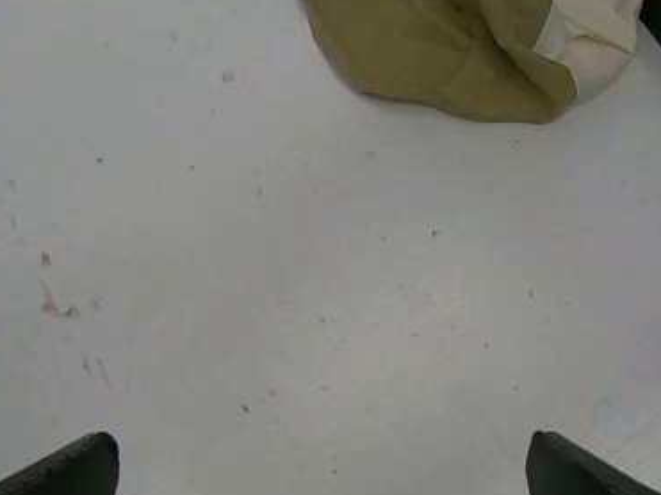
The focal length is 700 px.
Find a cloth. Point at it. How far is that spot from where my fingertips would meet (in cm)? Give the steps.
Where the fingertips would meet: pixel (324, 442), depth ≈ 14.8 cm
Cloth: pixel (471, 6), depth ≈ 44.8 cm
Ahead = object depth - fingertip depth = 44.8 - 14.8 = 30.0 cm
Right of the fingertips ≈ 7.9 cm
Down from the fingertips ≈ -23.3 cm
Straight-line distance = √(ahead² + right² + down²) = √(30.0² + 7.9² + (-23.3)²) = 38.8 cm
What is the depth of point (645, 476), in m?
0.41
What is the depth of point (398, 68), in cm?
45.6
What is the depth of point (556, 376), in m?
0.42
